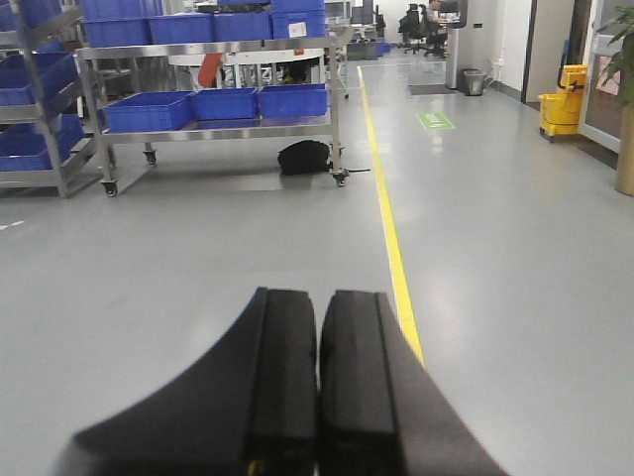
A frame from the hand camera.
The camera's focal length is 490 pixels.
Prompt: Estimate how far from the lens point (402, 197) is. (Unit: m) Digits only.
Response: 2.66

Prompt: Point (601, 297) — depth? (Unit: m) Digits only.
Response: 1.73

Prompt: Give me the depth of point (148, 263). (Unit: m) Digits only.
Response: 2.10

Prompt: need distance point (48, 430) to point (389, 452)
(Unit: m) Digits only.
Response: 1.49

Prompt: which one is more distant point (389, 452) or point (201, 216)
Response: point (201, 216)

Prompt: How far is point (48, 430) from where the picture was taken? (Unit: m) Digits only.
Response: 1.28

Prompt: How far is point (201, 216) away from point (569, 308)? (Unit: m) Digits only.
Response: 1.71

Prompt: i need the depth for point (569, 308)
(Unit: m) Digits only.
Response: 1.68

